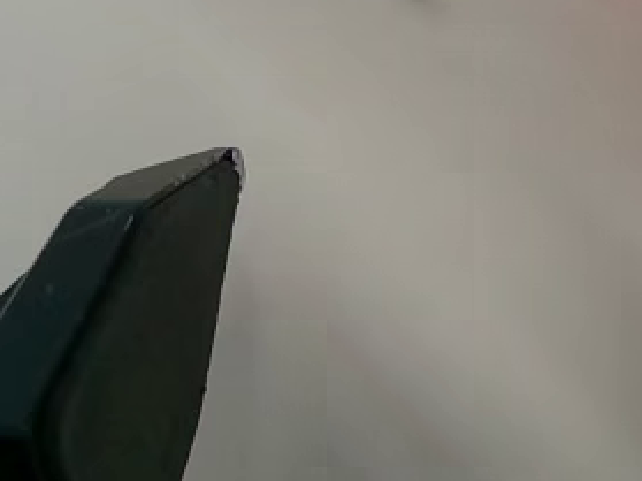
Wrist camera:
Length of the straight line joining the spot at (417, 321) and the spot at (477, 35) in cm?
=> 7.4 cm
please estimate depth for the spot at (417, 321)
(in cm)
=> 14.3 cm
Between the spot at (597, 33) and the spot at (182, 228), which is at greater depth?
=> the spot at (597, 33)
